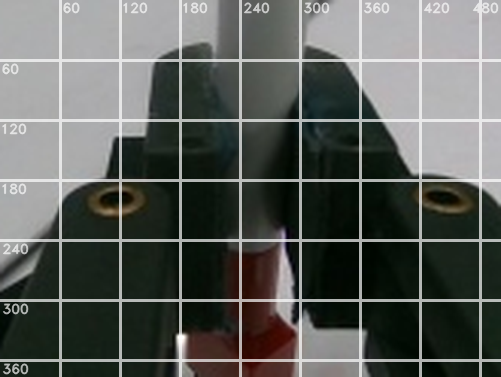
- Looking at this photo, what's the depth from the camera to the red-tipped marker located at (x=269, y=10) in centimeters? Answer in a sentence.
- I'd estimate 8.4cm.
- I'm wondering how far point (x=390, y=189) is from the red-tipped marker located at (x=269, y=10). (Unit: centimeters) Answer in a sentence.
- They're about 2.7cm apart.
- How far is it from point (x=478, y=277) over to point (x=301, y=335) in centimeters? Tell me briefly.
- About 7.3cm, straight-line.
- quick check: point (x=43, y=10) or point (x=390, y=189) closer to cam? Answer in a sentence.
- Point (x=390, y=189) sits closer.
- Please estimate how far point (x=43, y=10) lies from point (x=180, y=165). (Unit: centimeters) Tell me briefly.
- approx 14.8cm
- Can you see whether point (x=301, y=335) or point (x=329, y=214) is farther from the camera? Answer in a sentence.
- The more distant is point (x=301, y=335).
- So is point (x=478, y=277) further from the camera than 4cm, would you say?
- Yes.
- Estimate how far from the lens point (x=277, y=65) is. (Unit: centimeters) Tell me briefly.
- Approximately 8.9cm.
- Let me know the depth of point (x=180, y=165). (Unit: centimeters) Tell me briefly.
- Depth: 7.9cm.
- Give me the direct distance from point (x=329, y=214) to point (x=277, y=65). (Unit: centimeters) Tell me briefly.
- 2.2cm
